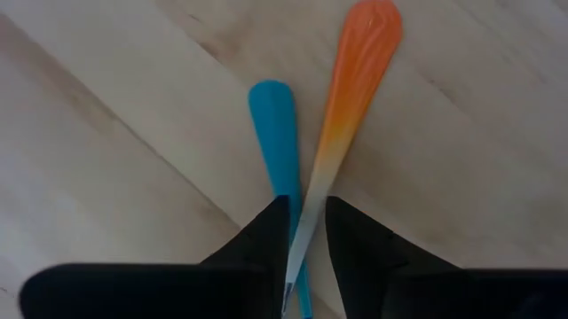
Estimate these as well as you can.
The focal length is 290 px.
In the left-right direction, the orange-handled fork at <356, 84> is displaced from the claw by 1.7 cm to the right.
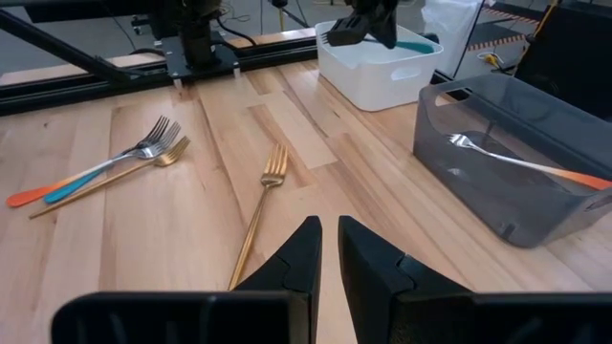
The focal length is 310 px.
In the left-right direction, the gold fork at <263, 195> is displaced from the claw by 5.6 cm to the left.
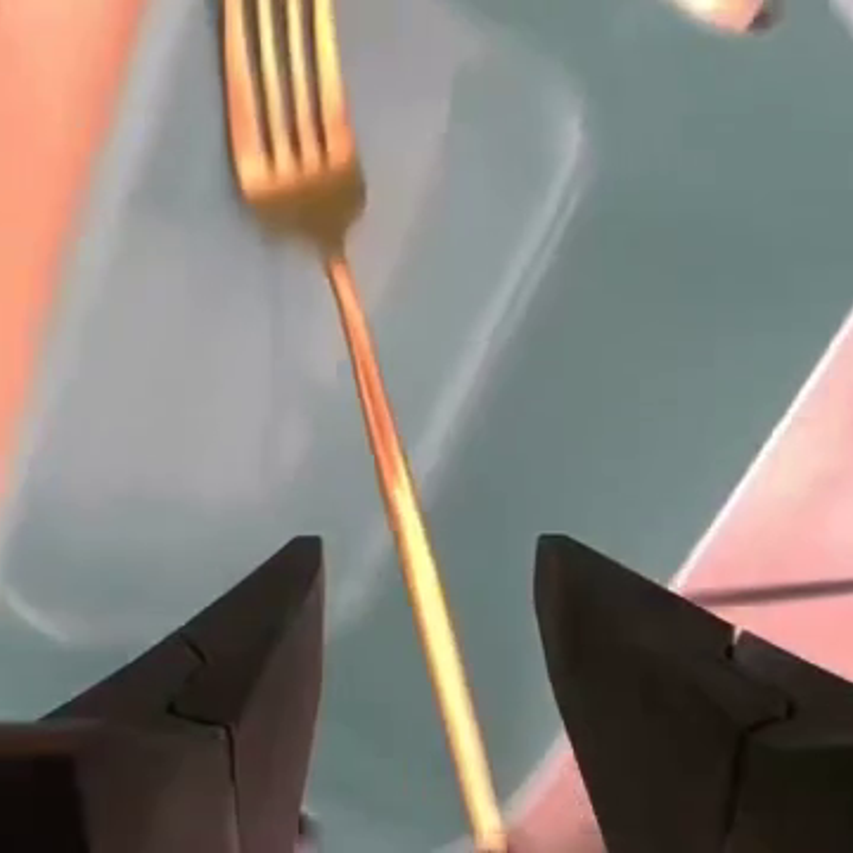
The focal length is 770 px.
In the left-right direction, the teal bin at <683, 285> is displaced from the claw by 6.2 cm to the right.
